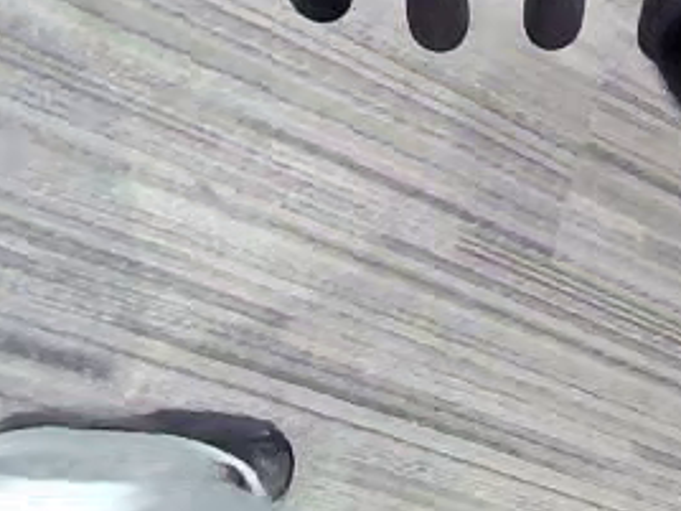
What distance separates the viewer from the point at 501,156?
639mm

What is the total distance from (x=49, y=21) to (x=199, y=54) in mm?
96

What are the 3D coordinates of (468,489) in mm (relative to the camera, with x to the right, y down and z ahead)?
(100, 178, 607)

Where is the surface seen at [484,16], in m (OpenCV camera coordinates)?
(0.122, -0.208, 0.647)

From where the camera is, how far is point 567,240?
2.111 feet

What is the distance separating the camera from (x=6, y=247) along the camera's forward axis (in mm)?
567

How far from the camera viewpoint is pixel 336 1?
0.19m

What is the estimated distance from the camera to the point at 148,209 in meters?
0.58

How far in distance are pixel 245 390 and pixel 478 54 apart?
32.3 centimetres

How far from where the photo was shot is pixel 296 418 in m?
0.59

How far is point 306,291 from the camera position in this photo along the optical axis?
0.60 metres

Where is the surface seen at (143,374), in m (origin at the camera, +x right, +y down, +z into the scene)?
(-0.123, 0.076, 0.573)

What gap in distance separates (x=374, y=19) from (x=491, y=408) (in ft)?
1.08

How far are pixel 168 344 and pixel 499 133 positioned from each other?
296 mm

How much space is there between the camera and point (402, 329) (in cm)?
60.9

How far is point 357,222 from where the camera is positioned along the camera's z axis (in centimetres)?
61.0

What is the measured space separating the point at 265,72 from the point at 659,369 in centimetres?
41.5

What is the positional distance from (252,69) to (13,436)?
0.926 ft
